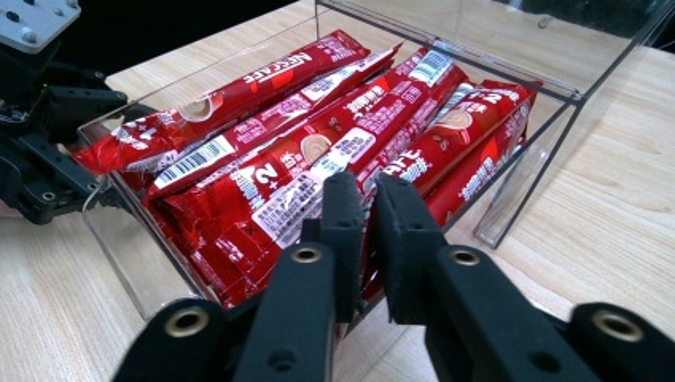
Along the viewing direction, how far away is the spot at pixel (x=513, y=147)?
(A) 0.149 metres
(B) 0.063 metres
(C) 0.230 metres
(D) 0.097 metres
Answer: A
Checking: how far is the spot at pixel (x=621, y=228) from the sachets at (x=319, y=120)?
(A) 0.102 metres
(B) 0.216 metres
(C) 0.149 metres
Answer: B
Tell me the distance from the camera to the sachets at (x=319, y=120).
(A) 0.298 metres
(B) 0.136 metres
(C) 0.202 metres
Answer: B
Tell me the distance from the camera to the box at (x=511, y=72).
(A) 0.150 metres
(B) 0.300 metres
(C) 0.425 metres
(D) 0.212 metres
Answer: A
Quick check: how far is the box at (x=511, y=72) from the spot at pixel (x=266, y=214)?
(A) 0.177 metres
(B) 0.123 metres
(C) 0.255 metres
(D) 0.368 metres
Answer: B
Give me the depth of the spot at pixel (x=24, y=124).
(A) 0.074 metres
(B) 0.194 metres
(C) 0.045 metres
(D) 0.120 metres
Answer: B
Please determine how far apart the spot at pixel (x=24, y=124) and the spot at pixel (x=191, y=56) are.
(A) 0.360 metres
(B) 0.139 metres
(C) 0.224 metres
Answer: C
Tell me how far into the scene the spot at pixel (x=266, y=214) sits, measured from the camera.
(A) 0.103 metres
(B) 0.059 metres
(C) 0.034 metres
Answer: A
